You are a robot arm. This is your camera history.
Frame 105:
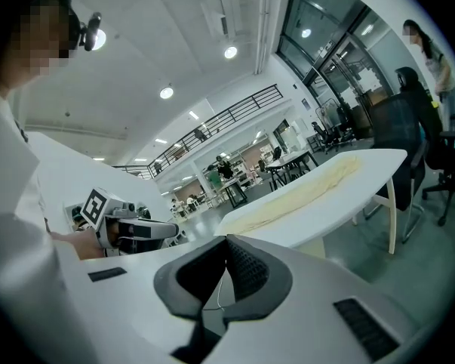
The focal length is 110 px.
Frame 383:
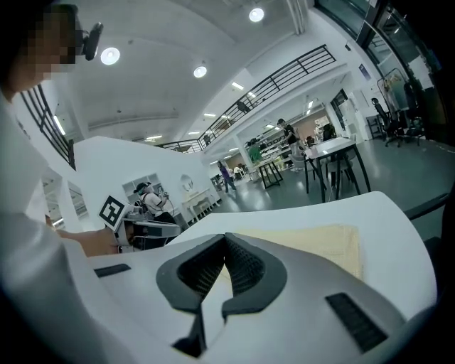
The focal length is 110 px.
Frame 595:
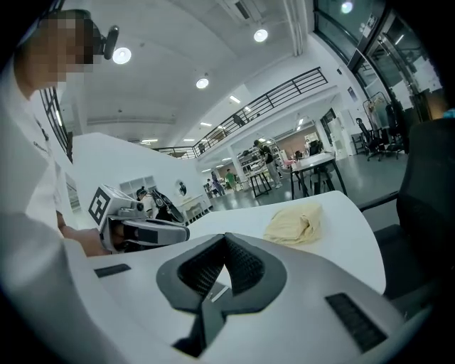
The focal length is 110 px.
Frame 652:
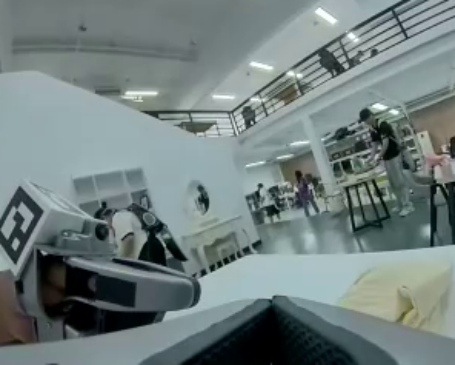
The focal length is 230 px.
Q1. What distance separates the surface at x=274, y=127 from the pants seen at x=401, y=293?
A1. 5.81 m

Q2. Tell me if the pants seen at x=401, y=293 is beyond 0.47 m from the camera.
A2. No

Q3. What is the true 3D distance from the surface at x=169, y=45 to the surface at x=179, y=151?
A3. 4.54 m

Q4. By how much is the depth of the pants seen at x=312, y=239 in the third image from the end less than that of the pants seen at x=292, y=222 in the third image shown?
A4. 0.09 m

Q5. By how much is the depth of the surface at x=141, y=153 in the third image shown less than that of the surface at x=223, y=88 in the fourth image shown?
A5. 6.67 m

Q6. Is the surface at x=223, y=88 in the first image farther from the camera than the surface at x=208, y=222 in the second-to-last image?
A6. Yes

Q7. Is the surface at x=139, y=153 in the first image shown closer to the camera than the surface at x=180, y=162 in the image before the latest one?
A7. No

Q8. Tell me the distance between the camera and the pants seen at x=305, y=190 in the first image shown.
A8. 0.59 m

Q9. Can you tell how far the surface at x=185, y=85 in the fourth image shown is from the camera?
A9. 8.84 m

